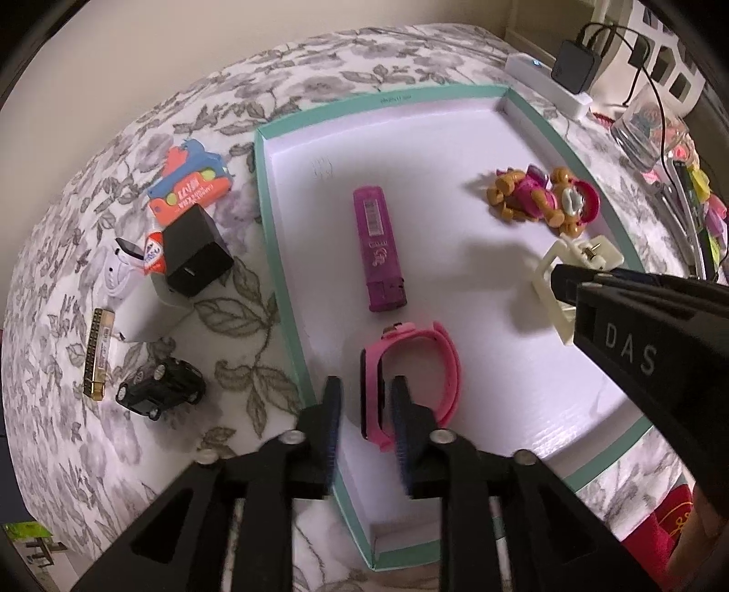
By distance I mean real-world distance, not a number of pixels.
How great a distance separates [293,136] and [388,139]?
7.6cm

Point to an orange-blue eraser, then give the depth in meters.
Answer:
(189, 187), 0.170 meters

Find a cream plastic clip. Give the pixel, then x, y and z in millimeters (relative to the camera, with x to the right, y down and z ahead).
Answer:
[562,323], at (104, 5, 120)

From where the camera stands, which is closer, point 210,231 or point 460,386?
point 460,386

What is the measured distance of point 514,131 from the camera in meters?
0.187

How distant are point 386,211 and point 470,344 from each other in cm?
9.2

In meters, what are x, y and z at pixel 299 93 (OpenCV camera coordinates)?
(-0.067, -0.230, 0.222)

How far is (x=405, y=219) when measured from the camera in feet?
0.554

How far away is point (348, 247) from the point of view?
0.548ft

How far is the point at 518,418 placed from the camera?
13.3cm

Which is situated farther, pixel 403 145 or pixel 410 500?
pixel 403 145

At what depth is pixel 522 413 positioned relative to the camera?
0.133 m

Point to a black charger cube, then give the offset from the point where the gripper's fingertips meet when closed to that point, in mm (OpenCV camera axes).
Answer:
(195,257), offset (-103, -69, 18)

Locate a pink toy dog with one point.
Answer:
[547, 197]

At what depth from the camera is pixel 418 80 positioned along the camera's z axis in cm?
21.7

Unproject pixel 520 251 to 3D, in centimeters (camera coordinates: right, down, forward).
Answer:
(10.1, -4.0, 15.7)

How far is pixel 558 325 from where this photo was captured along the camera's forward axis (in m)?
0.125

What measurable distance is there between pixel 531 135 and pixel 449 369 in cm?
22.0

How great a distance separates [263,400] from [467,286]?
0.136 m

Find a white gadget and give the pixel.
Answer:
[121,273]

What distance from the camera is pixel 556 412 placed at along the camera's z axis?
0.429ft

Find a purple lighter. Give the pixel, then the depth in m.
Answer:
(379, 249), 0.153 m

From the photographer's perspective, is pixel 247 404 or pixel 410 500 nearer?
pixel 410 500
